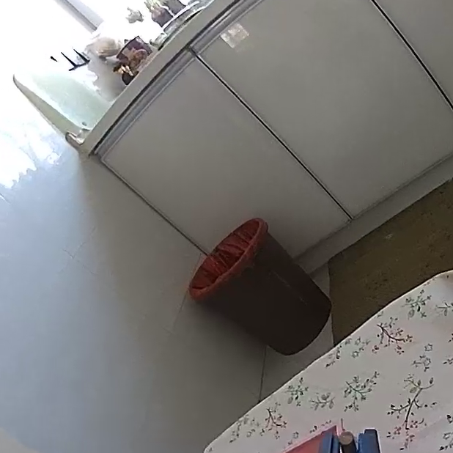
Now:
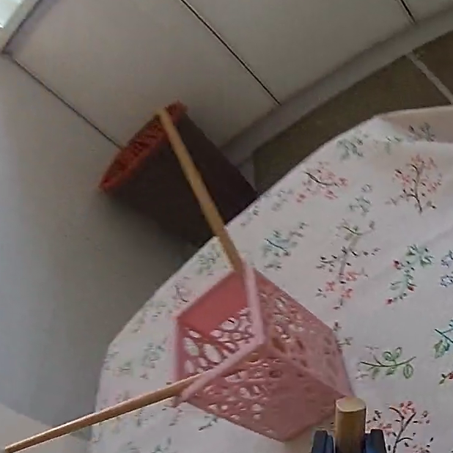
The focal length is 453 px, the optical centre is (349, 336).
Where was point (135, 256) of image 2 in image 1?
[224, 361]
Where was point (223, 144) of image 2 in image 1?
[299, 255]
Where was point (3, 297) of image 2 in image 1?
[103, 393]
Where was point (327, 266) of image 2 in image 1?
[395, 413]
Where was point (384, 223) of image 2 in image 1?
[441, 381]
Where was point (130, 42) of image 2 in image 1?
[213, 156]
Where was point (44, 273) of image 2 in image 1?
[139, 373]
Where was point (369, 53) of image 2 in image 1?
[432, 171]
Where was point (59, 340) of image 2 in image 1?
[153, 434]
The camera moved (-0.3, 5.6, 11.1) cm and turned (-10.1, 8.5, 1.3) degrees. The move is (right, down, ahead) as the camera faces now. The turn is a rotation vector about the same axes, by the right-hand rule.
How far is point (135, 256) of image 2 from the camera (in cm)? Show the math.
Match in image 1: (224, 361)
Lens distortion: too large to triangulate
Depth ≈ 93.4 cm
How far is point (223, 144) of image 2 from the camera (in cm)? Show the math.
Match in image 1: (299, 255)
Lens distortion: too large to triangulate
Depth ≈ 109.4 cm
